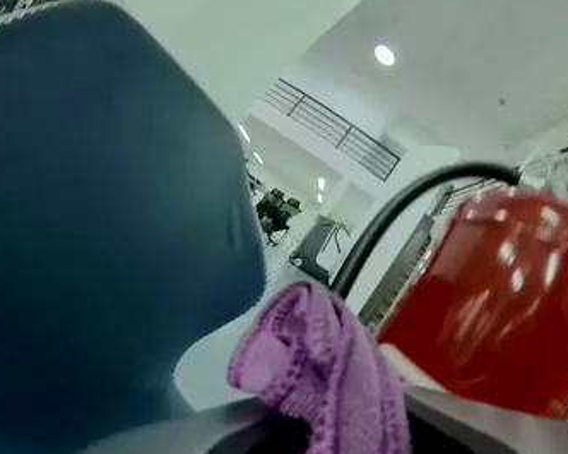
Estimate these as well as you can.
Q1. Is distance camera to the cloth smaller than 0.03 metres?
A1. no

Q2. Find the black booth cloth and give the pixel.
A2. not found

